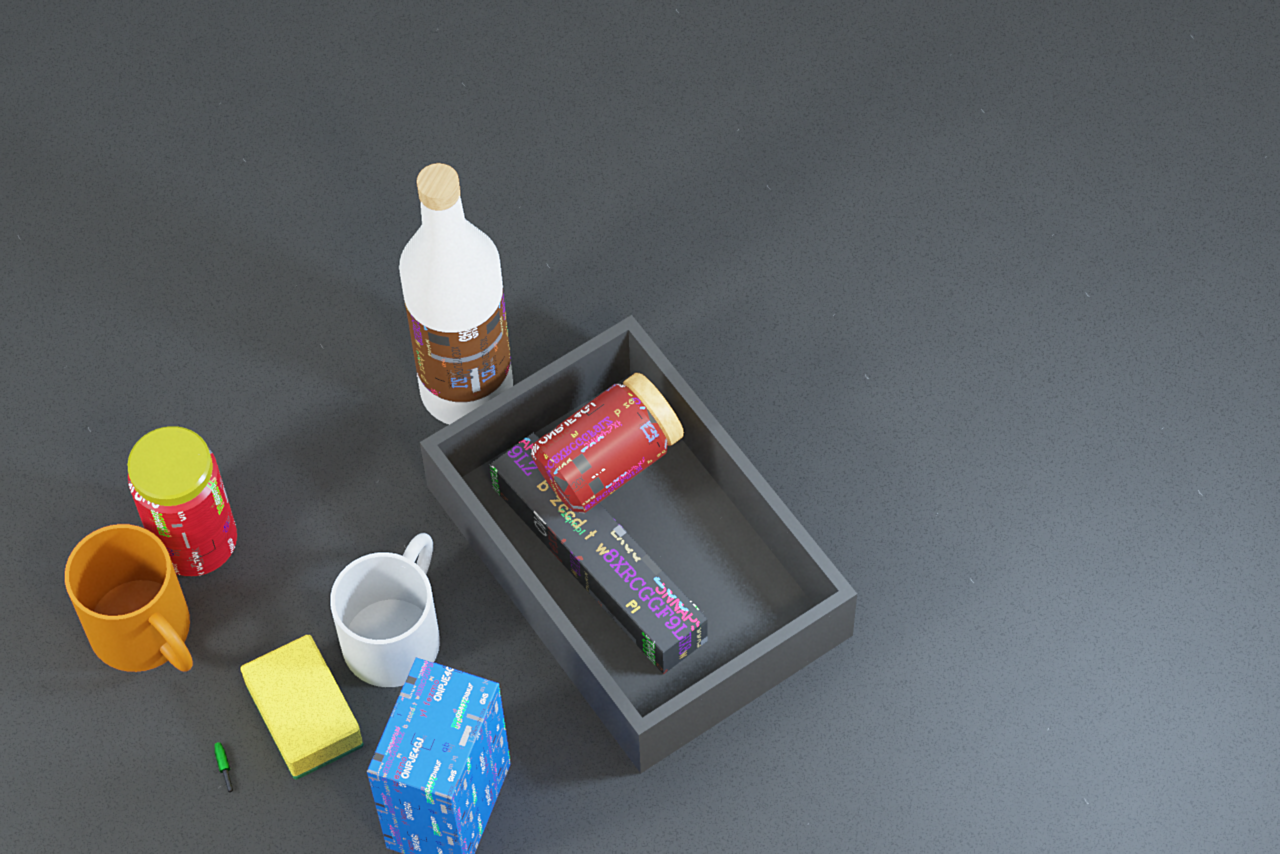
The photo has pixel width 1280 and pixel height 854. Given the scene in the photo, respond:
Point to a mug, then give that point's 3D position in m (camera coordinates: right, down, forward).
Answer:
[129, 599], at (-0.400, 0.135, 2.327)

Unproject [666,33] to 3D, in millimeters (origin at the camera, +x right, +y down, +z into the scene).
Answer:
(23, -342, 2585)

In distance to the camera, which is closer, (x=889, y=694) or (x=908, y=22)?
(x=889, y=694)

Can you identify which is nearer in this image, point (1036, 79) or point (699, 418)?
point (699, 418)

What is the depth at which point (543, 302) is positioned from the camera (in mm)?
2456

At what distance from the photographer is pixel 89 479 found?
238.4 centimetres

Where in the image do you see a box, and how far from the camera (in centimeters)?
(603, 562), 229.0 centimeters

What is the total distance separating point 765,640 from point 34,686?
0.568 m

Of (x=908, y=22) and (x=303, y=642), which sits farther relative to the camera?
(x=908, y=22)

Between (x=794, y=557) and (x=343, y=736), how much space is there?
0.372 metres

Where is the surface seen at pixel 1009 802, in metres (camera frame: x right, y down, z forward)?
(0.278, 0.283, 2.236)

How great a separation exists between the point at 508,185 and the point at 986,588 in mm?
540

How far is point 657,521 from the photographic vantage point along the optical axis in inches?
92.62

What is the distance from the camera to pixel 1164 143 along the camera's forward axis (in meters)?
2.520

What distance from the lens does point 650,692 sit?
228.2cm

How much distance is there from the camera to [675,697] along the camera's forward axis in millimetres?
2201

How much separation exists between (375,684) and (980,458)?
514 mm

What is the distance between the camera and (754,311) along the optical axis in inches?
96.37

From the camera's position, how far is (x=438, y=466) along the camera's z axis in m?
2.298
